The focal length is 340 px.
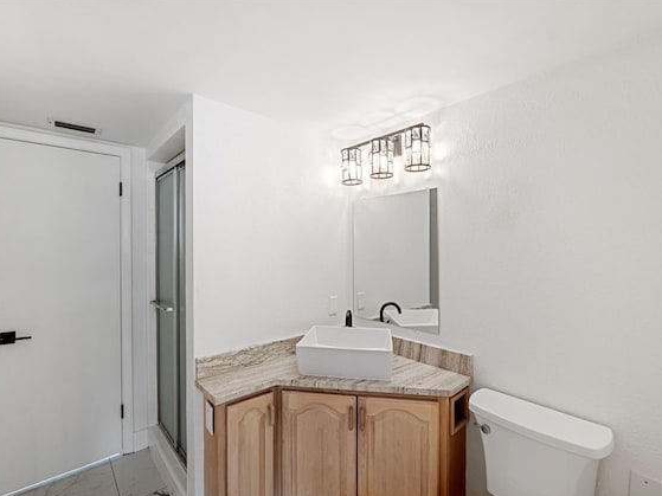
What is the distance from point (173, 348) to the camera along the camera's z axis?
2.27m

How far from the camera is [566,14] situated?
1128mm

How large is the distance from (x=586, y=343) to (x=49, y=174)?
307 centimetres

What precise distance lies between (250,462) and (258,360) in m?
0.49

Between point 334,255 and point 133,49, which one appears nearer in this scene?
point 133,49

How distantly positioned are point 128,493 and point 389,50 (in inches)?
111

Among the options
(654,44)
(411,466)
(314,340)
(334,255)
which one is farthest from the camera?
(334,255)

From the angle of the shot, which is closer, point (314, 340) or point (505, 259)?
point (505, 259)

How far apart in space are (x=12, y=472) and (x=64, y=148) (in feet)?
6.68

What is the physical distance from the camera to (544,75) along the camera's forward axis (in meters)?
1.47

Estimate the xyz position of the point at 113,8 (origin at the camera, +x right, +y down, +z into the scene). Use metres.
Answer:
(-0.70, -0.77, 1.09)

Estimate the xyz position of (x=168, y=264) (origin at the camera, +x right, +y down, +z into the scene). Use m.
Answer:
(-1.13, 0.12, 2.36)

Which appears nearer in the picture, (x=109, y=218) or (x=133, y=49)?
(x=133, y=49)

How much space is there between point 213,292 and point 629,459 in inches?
73.2

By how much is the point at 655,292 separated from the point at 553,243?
36cm

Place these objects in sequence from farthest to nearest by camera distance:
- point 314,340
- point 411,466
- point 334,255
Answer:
point 334,255, point 314,340, point 411,466

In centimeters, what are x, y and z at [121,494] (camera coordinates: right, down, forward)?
(-129, 152, 208)

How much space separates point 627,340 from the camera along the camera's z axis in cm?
128

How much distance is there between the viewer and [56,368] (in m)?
2.19

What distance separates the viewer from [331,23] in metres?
1.16

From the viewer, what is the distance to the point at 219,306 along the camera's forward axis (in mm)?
1779

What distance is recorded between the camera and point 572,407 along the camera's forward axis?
4.58 ft

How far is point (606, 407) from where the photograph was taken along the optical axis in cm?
132
